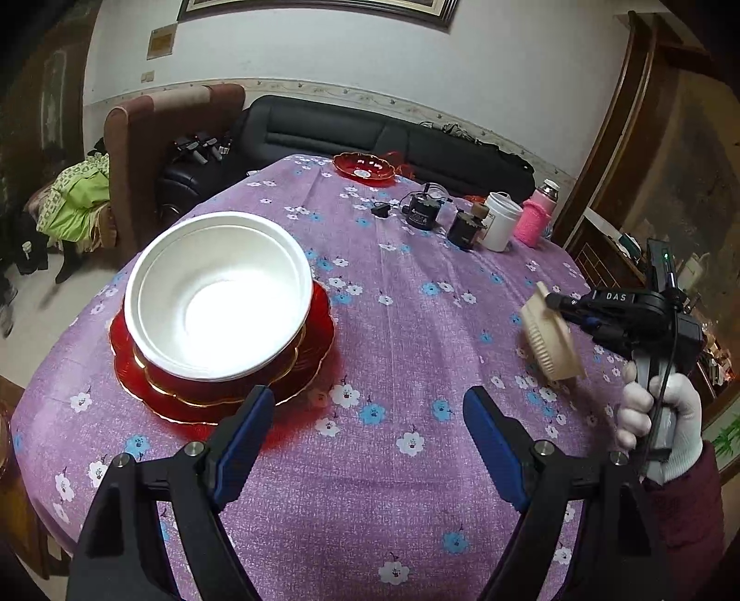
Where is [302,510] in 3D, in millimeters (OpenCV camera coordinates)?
(-49, 144, 165)

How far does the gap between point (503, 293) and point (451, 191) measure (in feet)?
4.040

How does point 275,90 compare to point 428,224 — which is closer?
point 428,224

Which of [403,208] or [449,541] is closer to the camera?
[449,541]

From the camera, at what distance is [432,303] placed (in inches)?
14.64

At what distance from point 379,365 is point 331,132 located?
4.915ft

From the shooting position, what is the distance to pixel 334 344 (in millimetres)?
284

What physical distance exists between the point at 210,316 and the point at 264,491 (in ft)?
0.488

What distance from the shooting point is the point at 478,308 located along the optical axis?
1.313ft

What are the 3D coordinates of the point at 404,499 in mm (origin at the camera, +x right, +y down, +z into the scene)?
(29, 151, 190)

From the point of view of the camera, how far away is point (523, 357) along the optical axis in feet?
1.153

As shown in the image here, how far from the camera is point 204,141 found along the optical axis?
3.518ft

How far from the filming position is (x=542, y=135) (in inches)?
53.40

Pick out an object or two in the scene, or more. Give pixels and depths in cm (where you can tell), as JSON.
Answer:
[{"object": "red scalloped glass plate", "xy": [139, 375]}, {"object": "desk", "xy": [393, 324], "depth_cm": 33.2}, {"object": "deep white disposable bowl", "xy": [218, 296], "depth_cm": 22.8}]

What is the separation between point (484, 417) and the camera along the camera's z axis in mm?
95

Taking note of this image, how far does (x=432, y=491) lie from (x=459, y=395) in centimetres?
11.0

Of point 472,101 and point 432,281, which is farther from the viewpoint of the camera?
point 472,101

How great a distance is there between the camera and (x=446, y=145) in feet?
4.519
